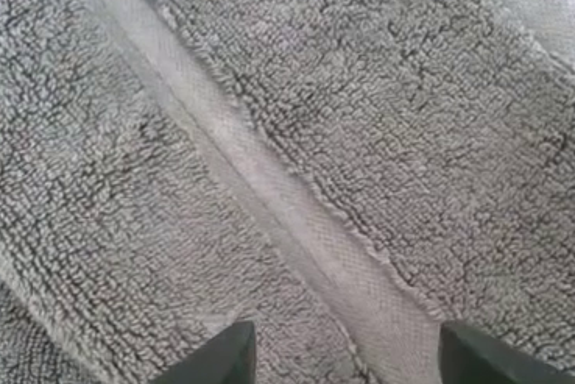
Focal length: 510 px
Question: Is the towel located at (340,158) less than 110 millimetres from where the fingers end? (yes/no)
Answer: yes

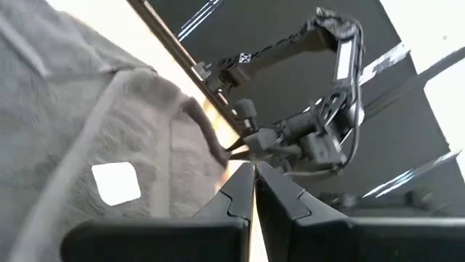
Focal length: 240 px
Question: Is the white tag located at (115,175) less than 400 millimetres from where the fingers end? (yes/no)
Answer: yes

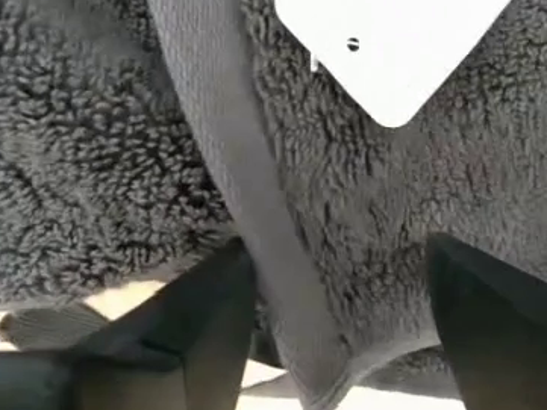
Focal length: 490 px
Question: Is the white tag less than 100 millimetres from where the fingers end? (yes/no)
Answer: yes

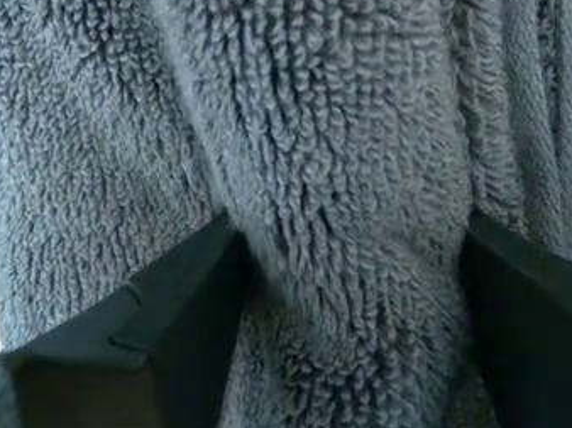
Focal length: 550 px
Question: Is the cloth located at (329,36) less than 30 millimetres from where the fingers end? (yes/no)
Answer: no

